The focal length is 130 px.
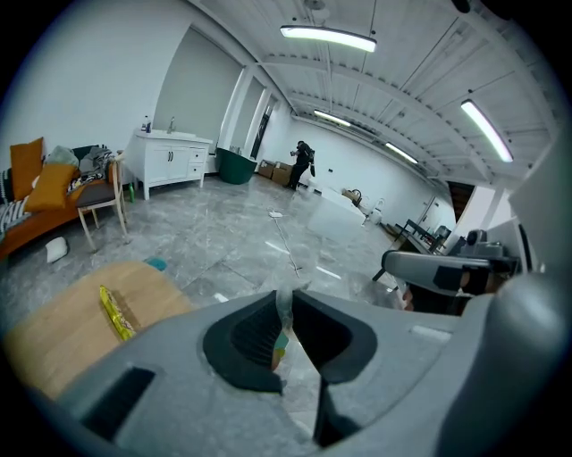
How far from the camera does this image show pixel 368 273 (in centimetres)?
161.8

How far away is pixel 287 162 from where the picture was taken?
5.265 meters

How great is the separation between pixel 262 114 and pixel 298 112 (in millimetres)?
2164

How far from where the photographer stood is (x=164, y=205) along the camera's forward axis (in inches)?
50.55

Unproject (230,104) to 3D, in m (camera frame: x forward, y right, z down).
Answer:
(2.208, -1.177, -2.532)

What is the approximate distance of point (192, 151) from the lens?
5.132ft

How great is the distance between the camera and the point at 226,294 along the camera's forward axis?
80.7 cm

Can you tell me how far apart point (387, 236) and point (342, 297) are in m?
3.781

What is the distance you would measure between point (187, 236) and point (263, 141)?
4.156 metres

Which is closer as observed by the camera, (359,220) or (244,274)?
(244,274)

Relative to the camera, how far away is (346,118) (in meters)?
3.498

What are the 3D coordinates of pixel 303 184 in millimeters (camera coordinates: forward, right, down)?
(5336, 733, -1582)

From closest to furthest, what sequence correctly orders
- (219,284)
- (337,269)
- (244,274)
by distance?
(219,284)
(244,274)
(337,269)

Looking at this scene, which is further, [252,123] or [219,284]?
[252,123]

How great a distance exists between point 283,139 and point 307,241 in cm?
472.5

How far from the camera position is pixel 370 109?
2.444 metres

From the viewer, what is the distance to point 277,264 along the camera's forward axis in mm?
1233
